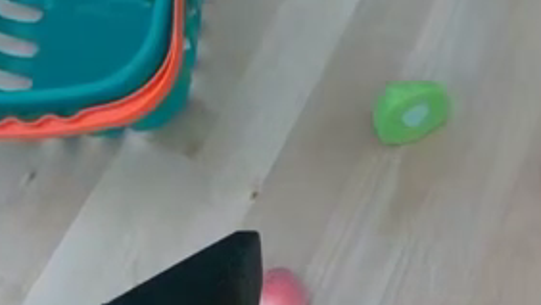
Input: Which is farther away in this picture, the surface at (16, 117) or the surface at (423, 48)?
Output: the surface at (423, 48)
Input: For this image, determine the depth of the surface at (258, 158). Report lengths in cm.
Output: around 39.2 cm
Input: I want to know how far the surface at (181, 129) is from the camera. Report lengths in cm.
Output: around 40.8 cm
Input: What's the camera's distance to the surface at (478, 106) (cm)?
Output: around 37.8 cm
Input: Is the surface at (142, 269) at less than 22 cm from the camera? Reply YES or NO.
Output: NO
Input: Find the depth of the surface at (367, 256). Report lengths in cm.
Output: around 35.6 cm
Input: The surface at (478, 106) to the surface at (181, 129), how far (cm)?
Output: around 18.8 cm
